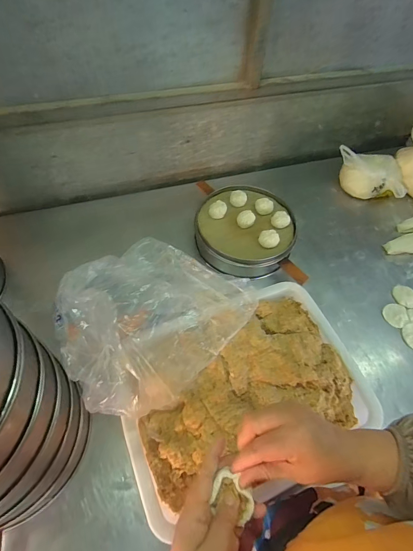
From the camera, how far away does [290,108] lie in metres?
0.864

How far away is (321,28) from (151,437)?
0.937 metres

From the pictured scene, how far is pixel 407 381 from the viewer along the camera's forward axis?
618 mm

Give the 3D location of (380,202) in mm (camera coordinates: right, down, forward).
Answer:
(505, -211, 888)

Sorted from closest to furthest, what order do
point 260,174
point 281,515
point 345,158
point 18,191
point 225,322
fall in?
point 281,515, point 225,322, point 18,191, point 345,158, point 260,174

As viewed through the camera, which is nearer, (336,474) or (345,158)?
(336,474)

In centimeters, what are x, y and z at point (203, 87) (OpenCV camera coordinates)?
(-0.5, -44.9, 74.6)

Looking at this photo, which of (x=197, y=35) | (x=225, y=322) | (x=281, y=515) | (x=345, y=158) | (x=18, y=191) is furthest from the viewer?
(x=345, y=158)

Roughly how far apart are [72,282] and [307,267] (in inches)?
20.73

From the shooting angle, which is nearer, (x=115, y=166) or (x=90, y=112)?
(x=90, y=112)

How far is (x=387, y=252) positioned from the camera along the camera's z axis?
2.605ft

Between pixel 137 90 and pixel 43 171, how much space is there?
0.298 meters

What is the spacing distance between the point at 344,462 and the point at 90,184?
83.6 cm

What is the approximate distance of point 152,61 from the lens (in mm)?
704

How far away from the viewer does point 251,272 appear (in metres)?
0.785

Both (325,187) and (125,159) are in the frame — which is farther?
(325,187)

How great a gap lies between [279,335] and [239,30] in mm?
674

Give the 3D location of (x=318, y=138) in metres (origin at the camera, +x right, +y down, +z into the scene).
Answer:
(0.352, -0.428, 0.960)

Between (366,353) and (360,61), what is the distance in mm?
770

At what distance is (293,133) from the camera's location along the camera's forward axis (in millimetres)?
933

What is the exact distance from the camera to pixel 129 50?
67.2cm

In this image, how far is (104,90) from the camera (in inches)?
28.01

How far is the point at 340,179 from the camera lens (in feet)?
3.035
